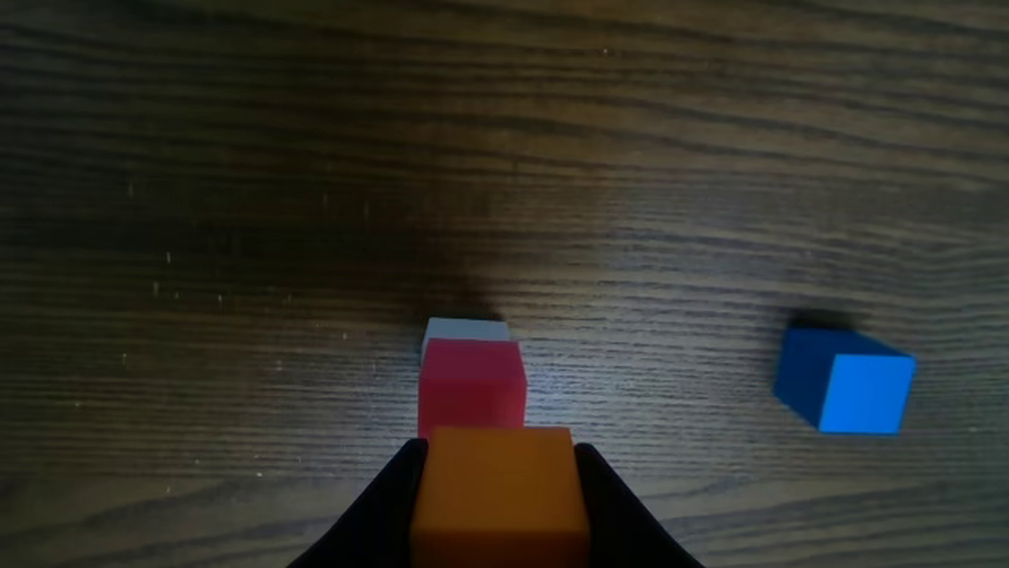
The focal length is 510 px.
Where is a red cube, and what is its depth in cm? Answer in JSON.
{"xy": [472, 384], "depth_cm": 12.1}
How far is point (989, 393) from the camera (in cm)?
18.6
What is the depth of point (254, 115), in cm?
15.4
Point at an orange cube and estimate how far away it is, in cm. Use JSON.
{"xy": [497, 504], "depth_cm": 7.7}
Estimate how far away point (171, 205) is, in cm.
15.8
